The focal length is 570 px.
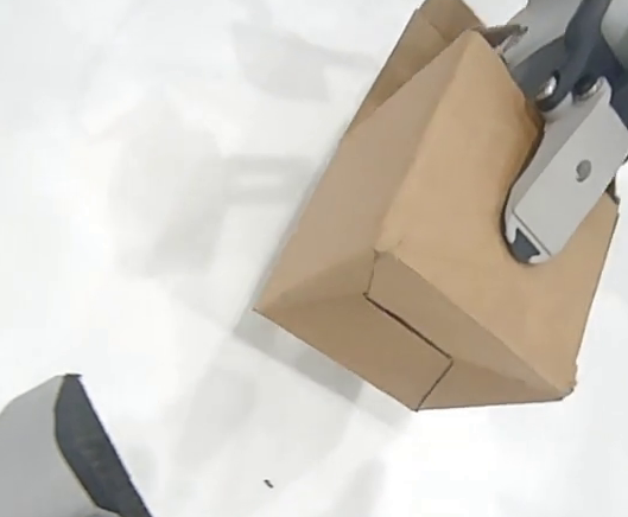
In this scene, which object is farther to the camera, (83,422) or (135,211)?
(135,211)

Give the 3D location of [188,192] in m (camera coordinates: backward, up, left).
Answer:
(-0.257, 0.026, 0.051)

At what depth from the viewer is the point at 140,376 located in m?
0.22

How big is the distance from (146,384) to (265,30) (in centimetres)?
18.3

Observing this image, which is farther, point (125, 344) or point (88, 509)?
point (125, 344)

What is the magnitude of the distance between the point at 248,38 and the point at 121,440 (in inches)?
7.69

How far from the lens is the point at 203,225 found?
254 mm

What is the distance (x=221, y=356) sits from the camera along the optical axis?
0.770 feet

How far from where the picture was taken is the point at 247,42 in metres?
0.30

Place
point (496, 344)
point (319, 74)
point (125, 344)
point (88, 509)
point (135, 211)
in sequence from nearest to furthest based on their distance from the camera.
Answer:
point (88, 509)
point (496, 344)
point (125, 344)
point (135, 211)
point (319, 74)

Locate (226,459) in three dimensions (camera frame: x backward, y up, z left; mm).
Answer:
(-218, -77, 35)

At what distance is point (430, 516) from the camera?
24.4 cm

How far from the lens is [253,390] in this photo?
0.23 m

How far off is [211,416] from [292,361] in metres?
0.04

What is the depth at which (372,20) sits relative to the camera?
13.65 inches

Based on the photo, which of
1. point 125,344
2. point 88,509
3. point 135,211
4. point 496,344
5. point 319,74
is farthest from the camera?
point 319,74

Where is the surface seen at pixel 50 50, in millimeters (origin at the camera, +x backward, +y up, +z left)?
(-254, 77, 99)

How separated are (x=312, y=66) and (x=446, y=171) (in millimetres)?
175

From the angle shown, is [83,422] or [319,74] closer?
[83,422]

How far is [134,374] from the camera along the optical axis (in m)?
0.22

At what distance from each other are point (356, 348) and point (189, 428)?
0.08 metres

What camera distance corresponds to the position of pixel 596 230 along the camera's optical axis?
0.19 meters

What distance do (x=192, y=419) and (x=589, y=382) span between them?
24.5cm
